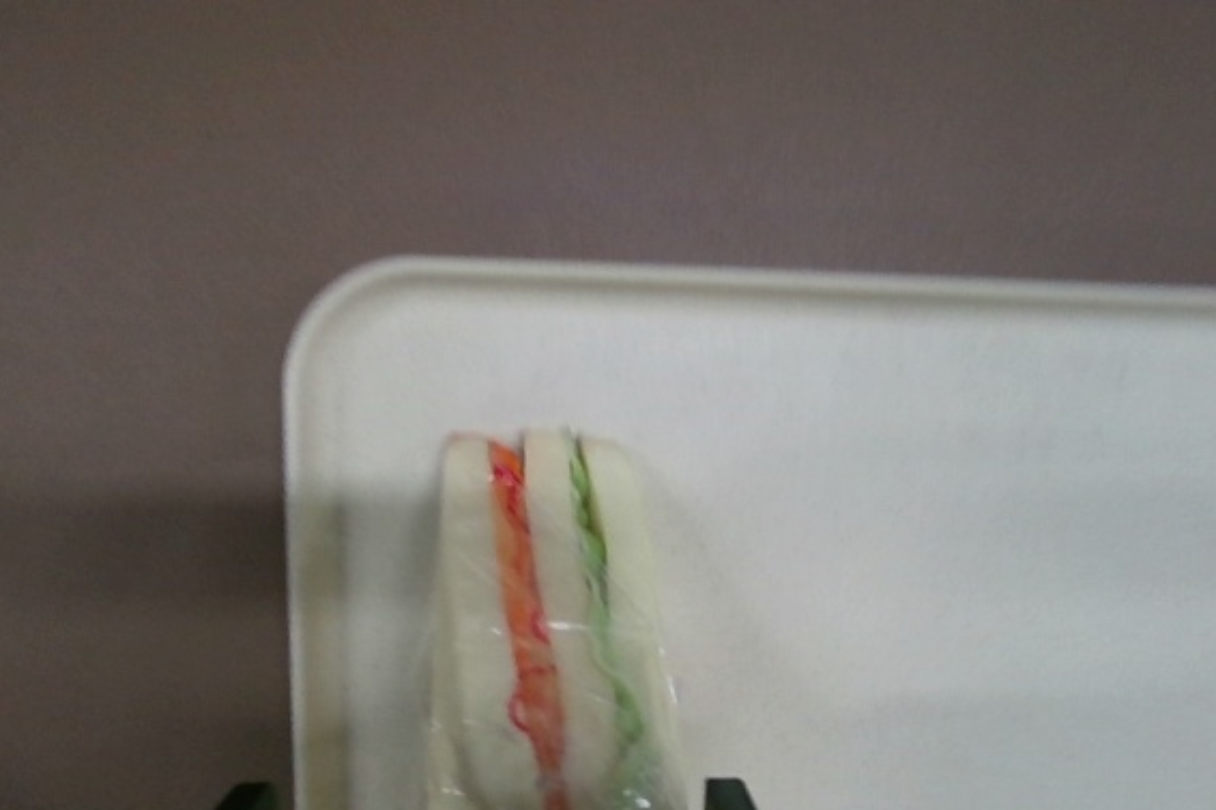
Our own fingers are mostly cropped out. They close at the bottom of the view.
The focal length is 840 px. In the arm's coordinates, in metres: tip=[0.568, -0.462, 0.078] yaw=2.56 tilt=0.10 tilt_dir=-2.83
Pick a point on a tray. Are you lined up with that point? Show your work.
Tray: pixel (970, 521)
Spot straight below the gripper: (543, 793)
Offset right in the image ≈ 0.123 m
Offset up in the image ≈ 0.046 m
Image right, in the arm's axes = (cos(yaw), sin(yaw)) = (cos(2.56), sin(2.56)) = (-0.836, 0.549)
Image up, in the arm's axes = (-sin(yaw), cos(yaw)) = (-0.549, -0.836)
Move = offset right · image right + offset up · image up = 0.123 · (-0.836, 0.549) + 0.046 · (-0.549, -0.836) = (-0.128, 0.029) m
Goal = tip + move = (0.568, -0.462) + (-0.128, 0.029) = (0.440, -0.433) m
Length of the move = √((-0.128)² + 0.029²) = 0.131 m
Lined up (within 0.02 m)? 0.131 ≥ 0.02, so no
